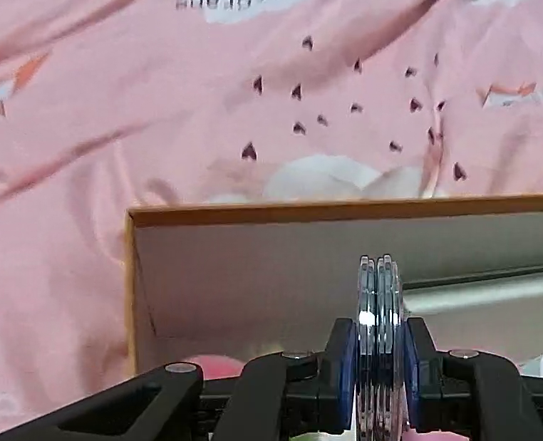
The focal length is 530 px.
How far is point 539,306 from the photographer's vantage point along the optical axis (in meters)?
0.287

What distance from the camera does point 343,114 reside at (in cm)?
43.5

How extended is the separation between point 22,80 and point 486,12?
1.861ft

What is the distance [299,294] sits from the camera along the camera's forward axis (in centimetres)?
28.6

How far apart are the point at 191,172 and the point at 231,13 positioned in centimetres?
28.0

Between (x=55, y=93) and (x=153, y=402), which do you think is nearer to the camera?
(x=153, y=402)

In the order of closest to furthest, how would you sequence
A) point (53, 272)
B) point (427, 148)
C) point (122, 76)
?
point (53, 272)
point (427, 148)
point (122, 76)

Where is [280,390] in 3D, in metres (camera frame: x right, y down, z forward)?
(0.001, 0.032, 0.096)

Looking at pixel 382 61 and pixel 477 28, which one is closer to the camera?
pixel 382 61

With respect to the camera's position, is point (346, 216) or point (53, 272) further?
point (53, 272)

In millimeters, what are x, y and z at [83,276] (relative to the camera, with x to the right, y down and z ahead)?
(-104, 30, 278)

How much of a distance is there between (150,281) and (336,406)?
17.0 cm

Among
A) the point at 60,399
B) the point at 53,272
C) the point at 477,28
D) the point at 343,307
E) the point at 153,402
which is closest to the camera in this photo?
the point at 153,402

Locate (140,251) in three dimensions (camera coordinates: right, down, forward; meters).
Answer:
(-0.060, 0.014, 0.238)

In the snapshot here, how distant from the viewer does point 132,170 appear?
34.7 centimetres

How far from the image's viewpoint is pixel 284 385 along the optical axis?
0.328 feet

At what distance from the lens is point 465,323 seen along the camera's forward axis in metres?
0.280

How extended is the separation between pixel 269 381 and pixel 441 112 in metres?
0.394

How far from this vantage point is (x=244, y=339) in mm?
313

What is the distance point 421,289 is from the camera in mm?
287

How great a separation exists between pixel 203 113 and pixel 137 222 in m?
0.166

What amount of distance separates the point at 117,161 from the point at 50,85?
143mm

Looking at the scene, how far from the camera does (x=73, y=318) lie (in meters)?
0.259
